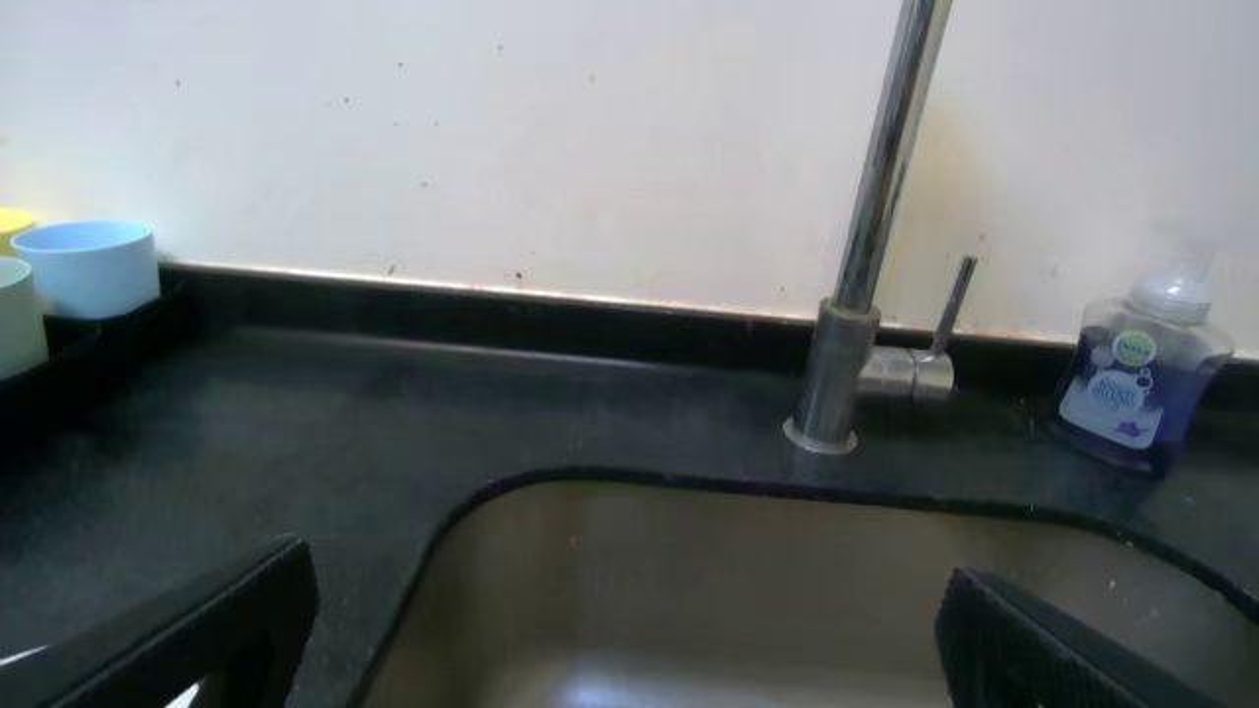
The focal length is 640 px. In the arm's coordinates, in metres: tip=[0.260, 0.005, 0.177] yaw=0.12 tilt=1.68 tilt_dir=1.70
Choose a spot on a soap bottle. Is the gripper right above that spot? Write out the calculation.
Soap bottle: at (1139, 384)
Where the gripper would land: below the image
Offset right in the image ≈ 0.291 m
Offset up in the image ≈ 0.279 m
Image right, in the arm's axes = (cos(yaw), sin(yaw)) = (cos(0.12), sin(0.12)) = (0.993, 0.120)
Image up, in the arm's axes = (-sin(yaw), cos(yaw)) = (-0.120, 0.993)
Move = offset right * image right + offset up * image up = 0.291 * (0.993, 0.120) + 0.279 * (-0.120, 0.993) = (0.255, 0.312) m
New position = tip + move = (0.260, 0.005) + (0.255, 0.312) = (0.515, 0.317) m
Distance to move = sqrt(0.255^2 + 0.312^2) = 0.403 m
Lined up (within 0.02 m)? 0.403 >= 0.02, so no
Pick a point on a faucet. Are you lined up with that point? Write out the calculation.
Faucet: at (864, 256)
Where the gripper would land: below the image
Offset right in the image ≈ 0.109 m
Offset up in the image ≈ 0.273 m
Image right, in the arm's axes = (cos(yaw), sin(yaw)) = (cos(0.12), sin(0.12)) = (0.993, 0.120)
Image up, in the arm's axes = (-sin(yaw), cos(yaw)) = (-0.120, 0.993)
Move = offset right * image right + offset up * image up = 0.109 * (0.993, 0.120) + 0.273 * (-0.120, 0.993) = (0.075, 0.284) m
New position = tip + move = (0.260, 0.005) + (0.075, 0.284) = (0.335, 0.289) m
Distance to move = sqrt(0.075^2 + 0.284^2) = 0.294 m
Lined up (within 0.02 m)? 0.294 >= 0.02, so no
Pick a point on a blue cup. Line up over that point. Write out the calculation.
Blue cup: at (89, 264)
Where the gripper would land: below the image
Offset right in the image ≈ -0.345 m
Offset up in the image ≈ 0.269 m
Image right, in the arm's axes = (cos(yaw), sin(yaw)) = (cos(0.12), sin(0.12)) = (0.993, 0.120)
Image up, in the arm's axes = (-sin(yaw), cos(yaw)) = (-0.120, 0.993)
Move = offset right * image right + offset up * image up = -0.345 * (0.993, 0.120) + 0.269 * (-0.120, 0.993) = (-0.375, 0.226) m
New position = tip + move = (0.260, 0.005) + (-0.375, 0.226) = (-0.115, 0.231) m
Distance to move = sqrt((-0.375)^2 + 0.226^2) = 0.438 m
Lined up already (within 0.02 m)? 0.438 >= 0.02, so no
